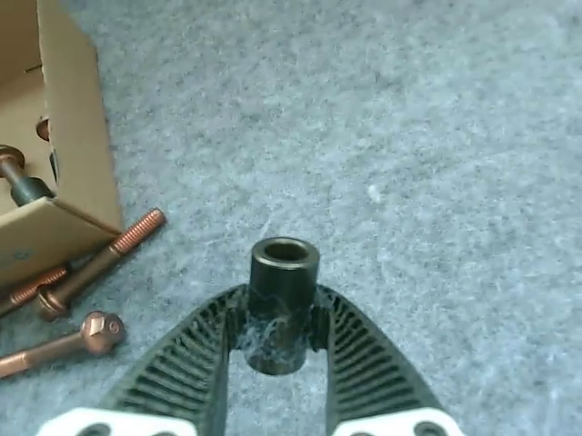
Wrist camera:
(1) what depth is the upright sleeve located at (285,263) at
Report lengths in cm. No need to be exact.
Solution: 11 cm
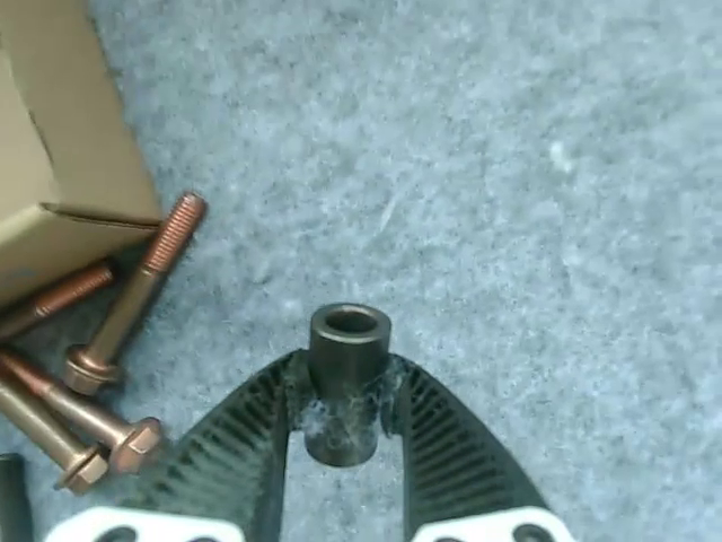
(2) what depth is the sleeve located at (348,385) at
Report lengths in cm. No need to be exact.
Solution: 11 cm
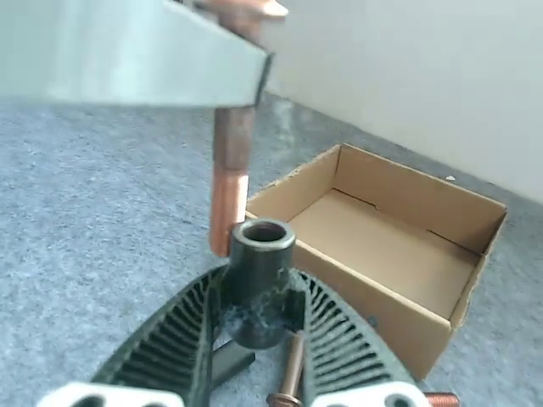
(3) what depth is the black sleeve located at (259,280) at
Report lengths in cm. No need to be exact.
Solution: 11 cm
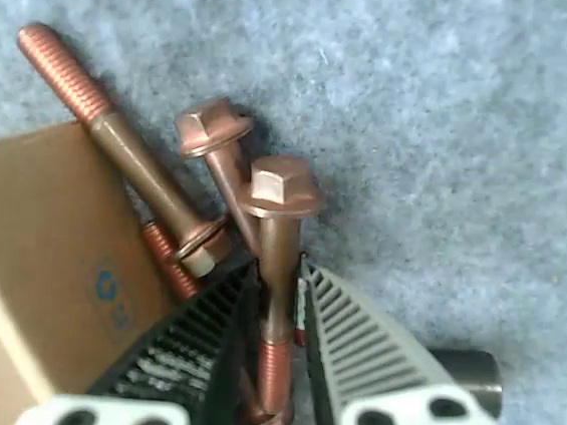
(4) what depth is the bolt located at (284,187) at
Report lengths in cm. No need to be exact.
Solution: 10 cm
